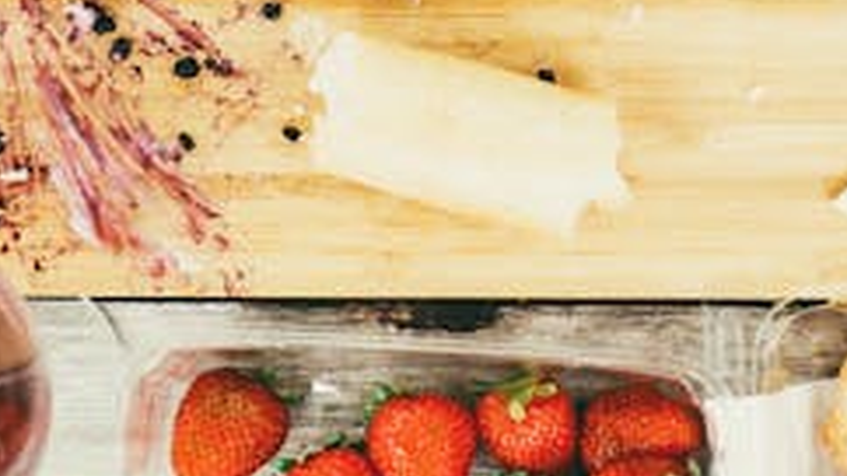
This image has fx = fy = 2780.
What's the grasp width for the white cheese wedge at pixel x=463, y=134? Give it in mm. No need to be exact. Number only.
37
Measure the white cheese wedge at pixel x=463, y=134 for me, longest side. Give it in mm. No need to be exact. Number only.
81
